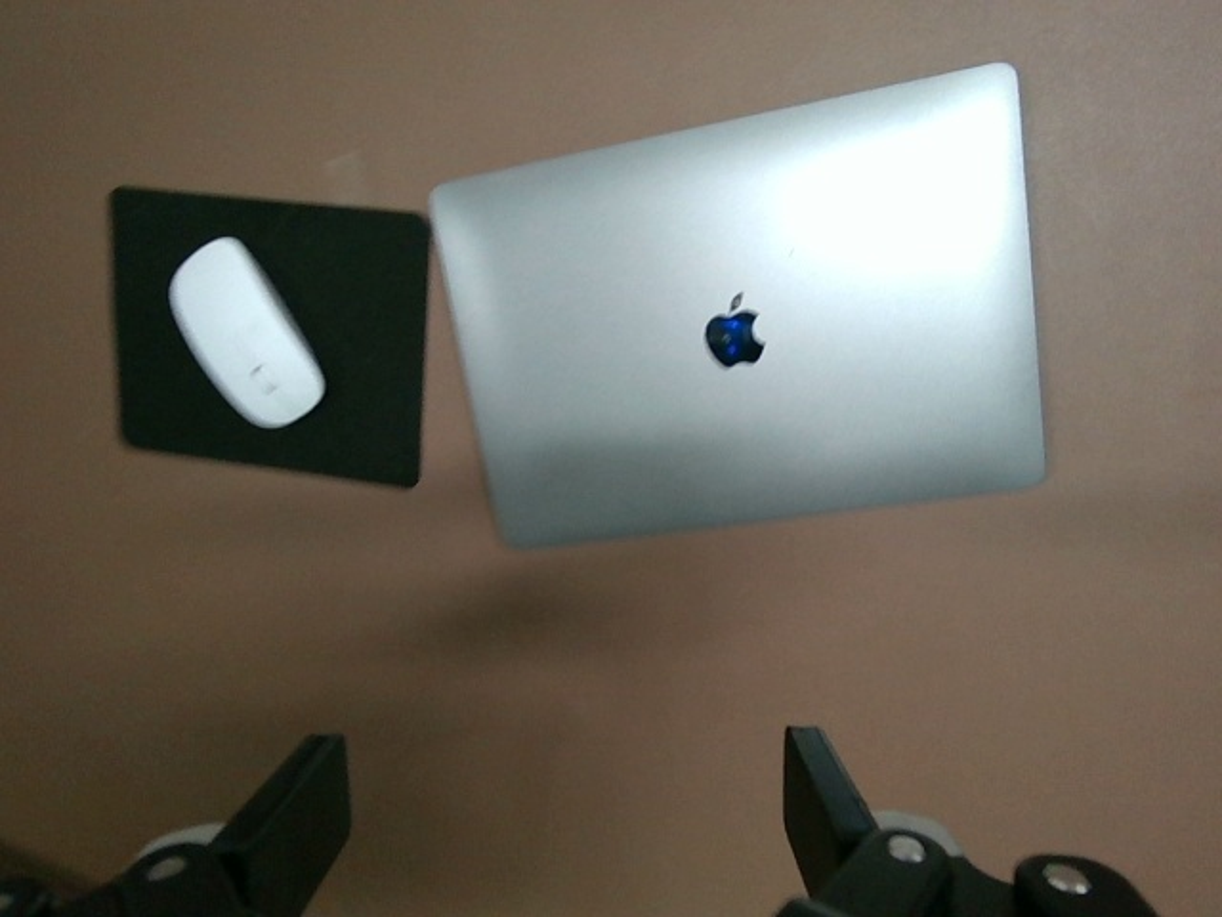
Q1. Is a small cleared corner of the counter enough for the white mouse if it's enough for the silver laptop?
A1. Yes.

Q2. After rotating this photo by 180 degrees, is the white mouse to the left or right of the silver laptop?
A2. Right.

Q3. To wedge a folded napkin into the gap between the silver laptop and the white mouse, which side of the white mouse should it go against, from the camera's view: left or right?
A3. Right.

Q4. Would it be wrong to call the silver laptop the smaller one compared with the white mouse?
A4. Yes.

